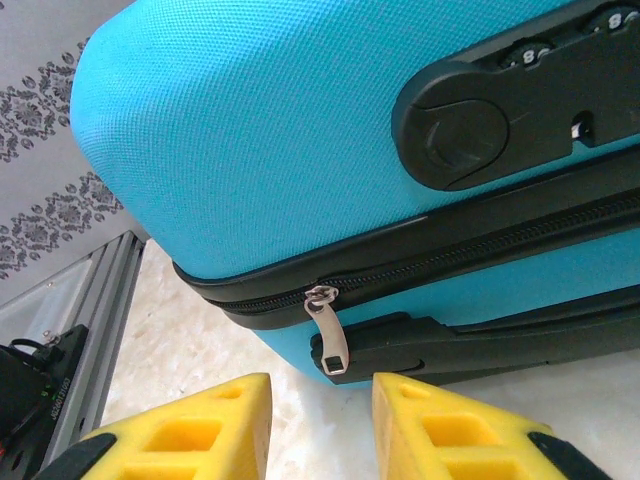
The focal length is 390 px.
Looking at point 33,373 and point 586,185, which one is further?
point 33,373

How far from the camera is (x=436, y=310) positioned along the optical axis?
15.3 cm

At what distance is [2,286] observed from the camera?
0.61m

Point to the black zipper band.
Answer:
(480, 240)

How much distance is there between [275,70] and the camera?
0.317 feet

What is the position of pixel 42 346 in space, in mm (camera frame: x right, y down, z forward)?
(-301, 111, 421)

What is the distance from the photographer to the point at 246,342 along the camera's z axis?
0.991ft

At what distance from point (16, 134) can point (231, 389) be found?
1.972 feet

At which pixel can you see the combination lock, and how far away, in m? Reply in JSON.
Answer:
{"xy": [520, 95], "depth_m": 0.088}

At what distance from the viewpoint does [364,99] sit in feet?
0.33

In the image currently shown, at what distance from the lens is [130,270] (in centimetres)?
52.8

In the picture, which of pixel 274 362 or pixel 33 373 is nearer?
pixel 274 362

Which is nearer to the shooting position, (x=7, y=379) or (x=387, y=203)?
(x=387, y=203)

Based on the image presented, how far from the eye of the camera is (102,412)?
31.8 centimetres

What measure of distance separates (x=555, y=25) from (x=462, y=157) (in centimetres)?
3.2

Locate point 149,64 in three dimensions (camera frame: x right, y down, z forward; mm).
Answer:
(-46, -48, 105)

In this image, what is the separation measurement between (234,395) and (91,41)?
11.6cm

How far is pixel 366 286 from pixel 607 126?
0.266 feet

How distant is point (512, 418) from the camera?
69 millimetres
